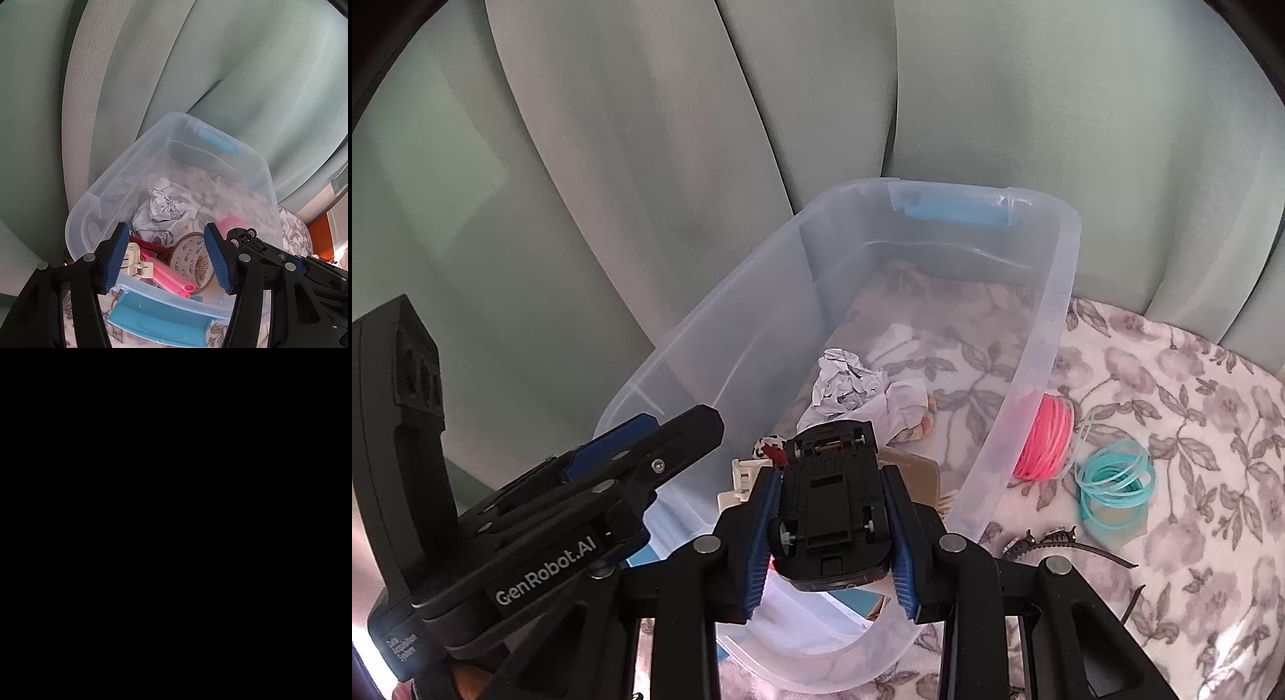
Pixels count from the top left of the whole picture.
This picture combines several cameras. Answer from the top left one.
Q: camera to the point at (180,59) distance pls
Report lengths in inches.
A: 9.3 inches.
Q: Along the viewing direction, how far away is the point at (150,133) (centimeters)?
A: 21.4 centimeters.
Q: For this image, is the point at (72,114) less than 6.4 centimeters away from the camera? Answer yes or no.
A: No.
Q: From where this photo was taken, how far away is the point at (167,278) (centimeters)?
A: 15.9 centimeters.
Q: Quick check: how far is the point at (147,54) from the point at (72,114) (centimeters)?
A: 13.7 centimeters.
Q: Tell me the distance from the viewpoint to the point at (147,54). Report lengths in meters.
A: 0.185 meters.
